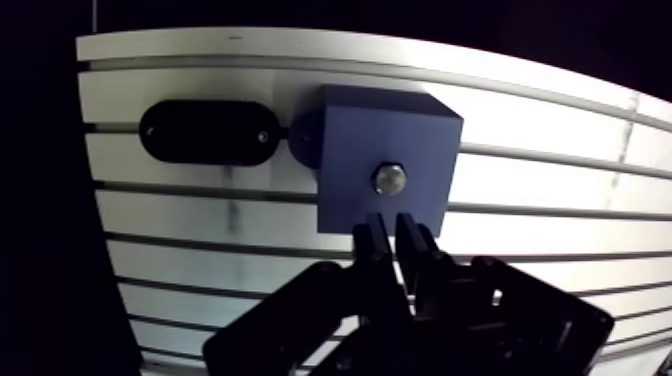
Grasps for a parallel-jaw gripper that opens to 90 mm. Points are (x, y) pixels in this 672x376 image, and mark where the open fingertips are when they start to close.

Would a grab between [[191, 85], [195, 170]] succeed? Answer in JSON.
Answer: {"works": true}

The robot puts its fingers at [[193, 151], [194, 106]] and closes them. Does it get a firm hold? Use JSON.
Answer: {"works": false, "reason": "too_narrow"}

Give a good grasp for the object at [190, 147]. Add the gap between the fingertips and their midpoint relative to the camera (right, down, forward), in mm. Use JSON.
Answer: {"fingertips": [[193, 182], [195, 72]], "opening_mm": 84, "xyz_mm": [-92, -45, 262]}

